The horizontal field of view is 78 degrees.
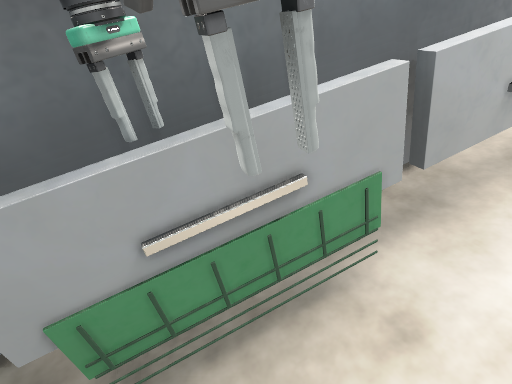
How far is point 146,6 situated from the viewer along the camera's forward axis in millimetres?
348

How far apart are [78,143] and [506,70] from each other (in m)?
0.86

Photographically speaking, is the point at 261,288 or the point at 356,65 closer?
the point at 261,288

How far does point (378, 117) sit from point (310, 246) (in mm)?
268

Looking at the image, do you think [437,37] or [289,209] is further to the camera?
[437,37]

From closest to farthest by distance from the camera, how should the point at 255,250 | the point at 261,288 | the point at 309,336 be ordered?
the point at 255,250, the point at 261,288, the point at 309,336

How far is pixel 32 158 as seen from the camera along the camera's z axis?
563 millimetres

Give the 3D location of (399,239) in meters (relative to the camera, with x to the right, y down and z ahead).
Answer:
(0.373, 0.124, 0.816)

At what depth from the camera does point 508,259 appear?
2.307ft

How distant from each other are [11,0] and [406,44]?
2.731ft

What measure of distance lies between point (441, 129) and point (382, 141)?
158mm

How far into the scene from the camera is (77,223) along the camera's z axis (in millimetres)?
407

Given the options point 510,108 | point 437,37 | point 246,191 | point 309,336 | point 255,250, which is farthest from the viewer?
point 437,37

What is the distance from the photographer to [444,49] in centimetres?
54.9

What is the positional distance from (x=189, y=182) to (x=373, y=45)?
1.990 feet

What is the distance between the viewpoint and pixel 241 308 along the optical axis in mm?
735

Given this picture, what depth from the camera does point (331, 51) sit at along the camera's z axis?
72.7cm

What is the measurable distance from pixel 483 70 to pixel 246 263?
0.59 metres

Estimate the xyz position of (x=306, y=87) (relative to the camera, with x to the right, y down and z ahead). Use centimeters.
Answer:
(3.6, -7.4, 22.1)

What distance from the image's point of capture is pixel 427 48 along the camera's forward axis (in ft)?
1.86

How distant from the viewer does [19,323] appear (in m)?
0.43

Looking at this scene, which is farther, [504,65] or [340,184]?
[504,65]

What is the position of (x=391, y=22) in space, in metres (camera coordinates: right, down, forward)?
(0.329, -0.412, 0.762)
